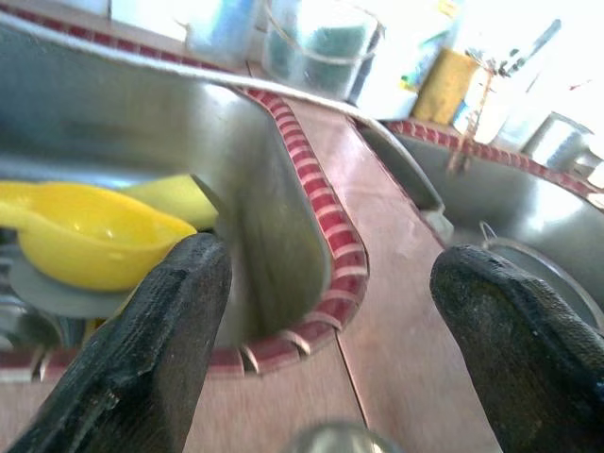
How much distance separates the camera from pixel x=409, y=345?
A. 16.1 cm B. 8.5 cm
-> A
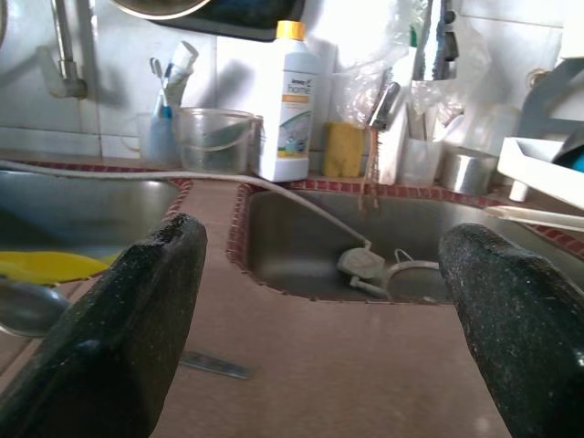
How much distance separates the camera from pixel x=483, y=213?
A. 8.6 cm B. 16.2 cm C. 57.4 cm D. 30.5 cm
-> C
